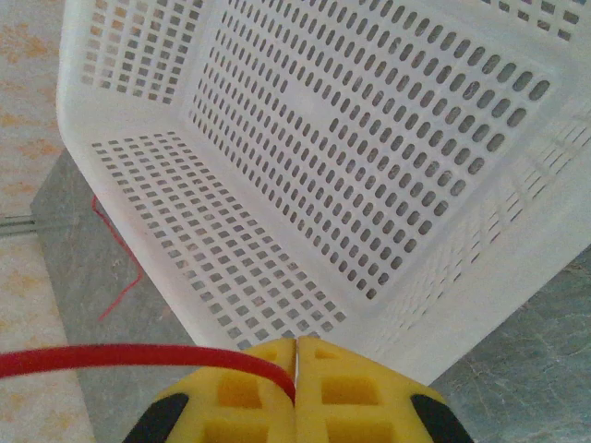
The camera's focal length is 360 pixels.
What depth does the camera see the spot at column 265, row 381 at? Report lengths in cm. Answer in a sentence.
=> From where the picture was taken, the spot at column 265, row 381 is about 7.2 centimeters away.
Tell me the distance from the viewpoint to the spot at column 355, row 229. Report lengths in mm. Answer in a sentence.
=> Relative to the camera, the spot at column 355, row 229 sits at a depth of 266 millimeters.
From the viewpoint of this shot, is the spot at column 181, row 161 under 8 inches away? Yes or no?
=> No
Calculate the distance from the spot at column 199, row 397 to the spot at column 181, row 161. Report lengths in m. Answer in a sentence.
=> The segment joining the spot at column 199, row 397 and the spot at column 181, row 161 has a length of 0.300 meters.
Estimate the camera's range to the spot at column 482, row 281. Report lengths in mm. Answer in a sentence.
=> The spot at column 482, row 281 sits 119 millimeters from the camera.
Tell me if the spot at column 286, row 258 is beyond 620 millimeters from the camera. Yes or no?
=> No
